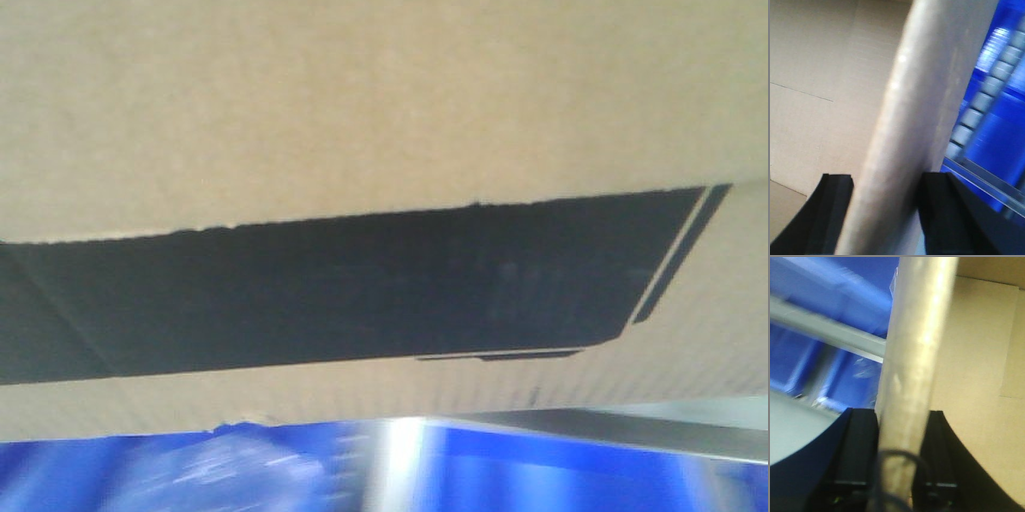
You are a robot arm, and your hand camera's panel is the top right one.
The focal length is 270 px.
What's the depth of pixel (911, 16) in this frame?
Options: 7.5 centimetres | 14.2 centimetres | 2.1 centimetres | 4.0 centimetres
7.5 centimetres
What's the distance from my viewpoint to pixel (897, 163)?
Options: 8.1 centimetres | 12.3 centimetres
8.1 centimetres
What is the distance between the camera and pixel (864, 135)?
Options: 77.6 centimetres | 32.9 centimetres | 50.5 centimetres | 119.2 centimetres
32.9 centimetres
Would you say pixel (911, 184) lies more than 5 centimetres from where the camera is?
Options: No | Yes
Yes
